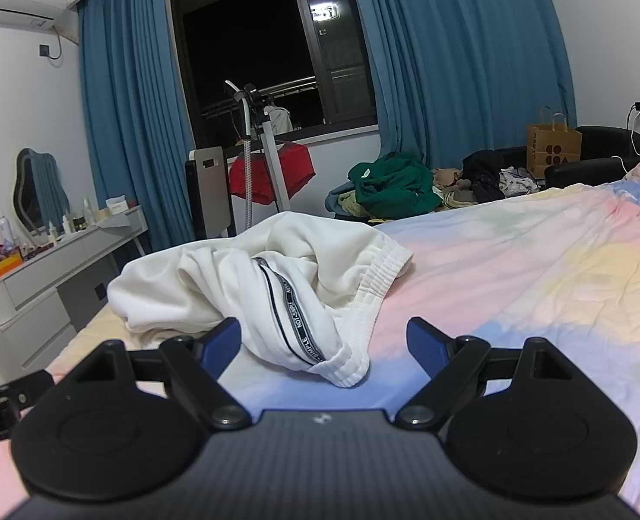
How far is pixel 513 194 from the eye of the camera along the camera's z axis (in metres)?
1.24

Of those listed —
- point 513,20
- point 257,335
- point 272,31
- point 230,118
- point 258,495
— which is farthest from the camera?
point 230,118

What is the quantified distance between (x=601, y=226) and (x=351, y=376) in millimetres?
577

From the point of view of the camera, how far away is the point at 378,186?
1.41 meters

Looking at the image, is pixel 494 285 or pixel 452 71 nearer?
pixel 494 285

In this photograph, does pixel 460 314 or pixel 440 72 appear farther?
pixel 440 72

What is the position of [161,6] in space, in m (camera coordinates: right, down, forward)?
(-1.046, -1.627, 1.411)

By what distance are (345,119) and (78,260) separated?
164.9 centimetres

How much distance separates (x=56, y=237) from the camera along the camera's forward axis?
132.7 centimetres

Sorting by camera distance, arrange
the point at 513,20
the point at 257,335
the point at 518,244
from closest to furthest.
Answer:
1. the point at 257,335
2. the point at 518,244
3. the point at 513,20

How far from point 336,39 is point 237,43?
26.44 inches

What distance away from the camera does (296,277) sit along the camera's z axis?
1.290 ft

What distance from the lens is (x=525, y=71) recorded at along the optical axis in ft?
4.43

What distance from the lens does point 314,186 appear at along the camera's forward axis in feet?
5.90

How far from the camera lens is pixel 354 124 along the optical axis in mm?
1714

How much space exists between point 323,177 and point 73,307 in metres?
1.68

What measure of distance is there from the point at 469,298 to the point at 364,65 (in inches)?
68.33

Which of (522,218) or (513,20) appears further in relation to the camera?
(513,20)

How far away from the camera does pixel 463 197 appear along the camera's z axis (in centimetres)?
132.3

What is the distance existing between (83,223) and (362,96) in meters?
1.84

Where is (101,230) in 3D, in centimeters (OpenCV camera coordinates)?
(-116.3, -14.6, 142.5)

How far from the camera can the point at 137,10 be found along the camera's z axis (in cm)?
140.1

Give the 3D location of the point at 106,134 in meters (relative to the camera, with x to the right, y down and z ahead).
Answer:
(-1.443, -0.826, 1.701)
